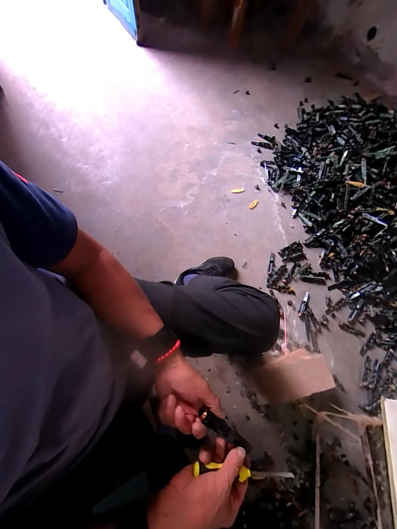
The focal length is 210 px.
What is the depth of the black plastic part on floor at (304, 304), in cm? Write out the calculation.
Edge pixels: (308, 292), (299, 317)
Real span: about 10.4 cm
Apparent span = sqrt((308 - 299)^2 + (317 - 292)^2) = 27 px
Depth = focal length * real span / apparent span = 210 * 10.4 / 27 = 80.9 cm
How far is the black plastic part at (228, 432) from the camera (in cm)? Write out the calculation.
Edge pixels: (199, 411), (250, 450)
Real span: about 9.9 cm
Apparent span = sqrt((250 - 199)^2 + (450 - 411)^2) = 64 px
Depth = focal length * real span / apparent span = 210 * 9.9 / 64 = 32.5 cm
